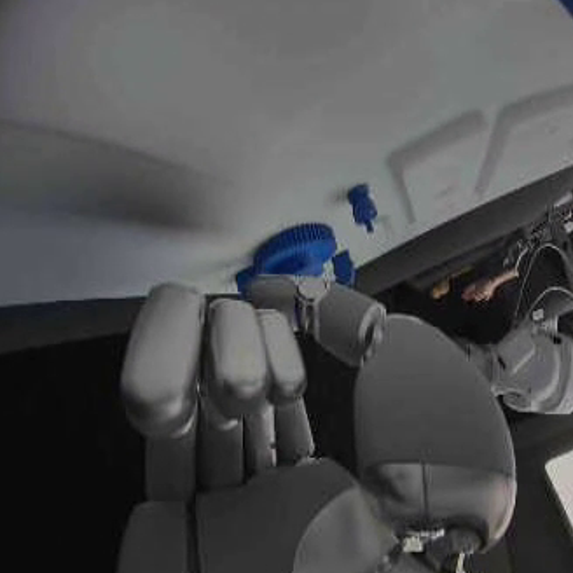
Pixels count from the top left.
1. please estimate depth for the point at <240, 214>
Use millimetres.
Somewhere near 117 mm.
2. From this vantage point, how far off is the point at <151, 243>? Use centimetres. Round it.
11 cm or so.
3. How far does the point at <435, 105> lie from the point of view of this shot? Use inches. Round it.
Looks like 3 in.
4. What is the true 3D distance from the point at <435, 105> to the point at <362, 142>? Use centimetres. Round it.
The distance is about 3 cm.
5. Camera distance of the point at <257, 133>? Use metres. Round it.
Roughly 0.07 m.
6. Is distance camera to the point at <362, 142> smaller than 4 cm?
no
